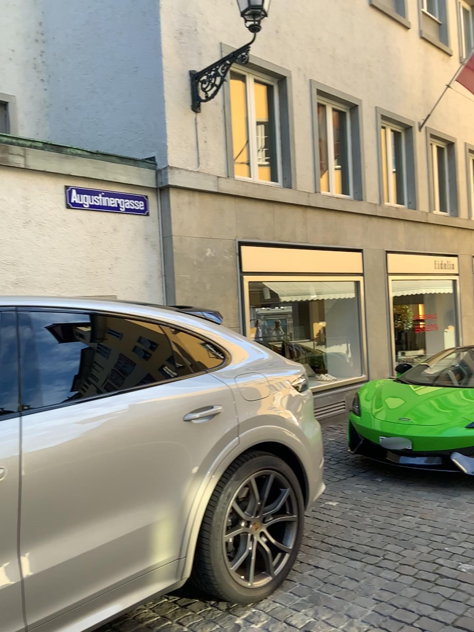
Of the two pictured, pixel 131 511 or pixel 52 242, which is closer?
pixel 131 511

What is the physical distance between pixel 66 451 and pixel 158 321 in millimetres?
889

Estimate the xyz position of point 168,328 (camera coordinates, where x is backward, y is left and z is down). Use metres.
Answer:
(-2.76, 0.36, 0.10)

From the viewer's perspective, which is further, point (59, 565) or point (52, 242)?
point (52, 242)

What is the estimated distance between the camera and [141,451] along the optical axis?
2.25 meters

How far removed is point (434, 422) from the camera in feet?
14.8

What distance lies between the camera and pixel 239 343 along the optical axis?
3039mm

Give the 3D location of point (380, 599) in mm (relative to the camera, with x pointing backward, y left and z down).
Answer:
(-2617, -716, 1444)

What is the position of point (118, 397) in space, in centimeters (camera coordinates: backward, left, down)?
(-226, 50, 38)

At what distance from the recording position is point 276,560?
2812 mm

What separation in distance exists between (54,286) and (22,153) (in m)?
1.18

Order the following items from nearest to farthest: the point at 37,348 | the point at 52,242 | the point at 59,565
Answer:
the point at 59,565 → the point at 37,348 → the point at 52,242

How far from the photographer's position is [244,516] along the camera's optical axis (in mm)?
2746

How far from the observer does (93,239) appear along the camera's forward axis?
4.99m

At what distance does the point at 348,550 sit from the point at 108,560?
1.68 metres

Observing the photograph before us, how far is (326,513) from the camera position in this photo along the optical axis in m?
3.84

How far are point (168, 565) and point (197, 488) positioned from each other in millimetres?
344

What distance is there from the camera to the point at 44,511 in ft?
6.36

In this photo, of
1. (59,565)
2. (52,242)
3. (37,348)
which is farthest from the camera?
(52,242)

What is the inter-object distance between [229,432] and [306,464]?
68cm

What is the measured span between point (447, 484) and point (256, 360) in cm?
252

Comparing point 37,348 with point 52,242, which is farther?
point 52,242

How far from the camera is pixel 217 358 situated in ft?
9.39
